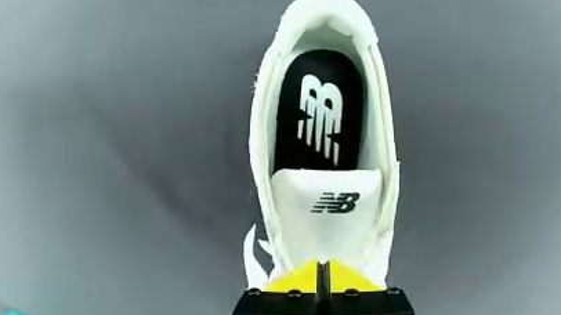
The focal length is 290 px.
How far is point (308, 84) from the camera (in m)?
0.198
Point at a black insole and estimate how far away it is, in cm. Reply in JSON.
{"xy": [319, 125], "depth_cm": 19.9}
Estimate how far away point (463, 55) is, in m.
0.247
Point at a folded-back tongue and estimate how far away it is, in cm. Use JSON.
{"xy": [325, 207], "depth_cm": 12.7}
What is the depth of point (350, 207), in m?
0.130
